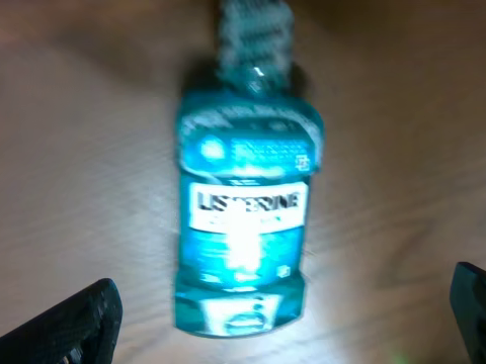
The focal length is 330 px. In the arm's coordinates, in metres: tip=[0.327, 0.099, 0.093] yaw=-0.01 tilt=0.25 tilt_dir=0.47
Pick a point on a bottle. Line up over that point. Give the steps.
Bottle: pixel (248, 129)
Spot straight below the gripper: (244, 210)
Offset right in the image ≈ 0.003 m
Offset up in the image ≈ 0.039 m
Image right, in the arm's axes = (cos(yaw), sin(yaw)) = (cos(-0.01), sin(-0.01)) = (1.000, -0.010)
Image up, in the arm's axes = (-sin(yaw), cos(yaw)) = (0.010, 1.000)
Move = offset right × image right + offset up × image up = 0.003 × (1.000, -0.010) + 0.039 × (0.010, 1.000) = (0.003, 0.039) m
Goal = tip + move = (0.327, 0.099) + (0.003, 0.039) = (0.330, 0.138) m
Length of the move = √(0.003² + 0.039²) = 0.039 m
Lined up before moving (within 0.02 m)? 0.039 ≥ 0.02, so no
